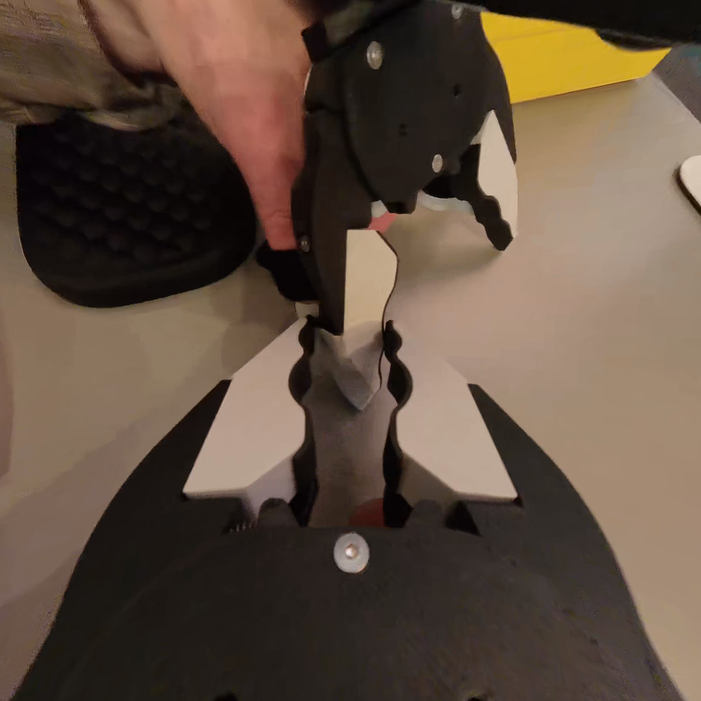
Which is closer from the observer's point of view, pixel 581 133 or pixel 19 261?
pixel 19 261

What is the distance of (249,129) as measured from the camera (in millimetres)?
105

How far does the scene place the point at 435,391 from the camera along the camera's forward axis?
90 mm

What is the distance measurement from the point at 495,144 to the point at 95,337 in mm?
231

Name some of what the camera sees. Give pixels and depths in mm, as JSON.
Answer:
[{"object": "counter", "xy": [550, 341], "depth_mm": 186}]

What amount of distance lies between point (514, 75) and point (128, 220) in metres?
0.297

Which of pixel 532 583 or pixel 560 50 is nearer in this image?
pixel 532 583

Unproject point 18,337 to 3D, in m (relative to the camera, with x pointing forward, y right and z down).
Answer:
(0.161, -0.181, -0.007)

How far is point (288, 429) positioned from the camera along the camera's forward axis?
0.076 metres

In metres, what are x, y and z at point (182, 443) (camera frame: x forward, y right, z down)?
(0.073, -0.042, 0.023)

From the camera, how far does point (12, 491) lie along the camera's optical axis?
0.451ft

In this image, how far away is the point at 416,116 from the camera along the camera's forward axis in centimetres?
10.0

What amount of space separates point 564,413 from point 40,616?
0.271 metres

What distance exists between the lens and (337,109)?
8.7 centimetres

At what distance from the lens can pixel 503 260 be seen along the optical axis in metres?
0.205

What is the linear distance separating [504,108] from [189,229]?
0.173 meters

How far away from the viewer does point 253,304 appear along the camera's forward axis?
0.179 meters

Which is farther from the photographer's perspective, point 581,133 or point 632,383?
point 581,133
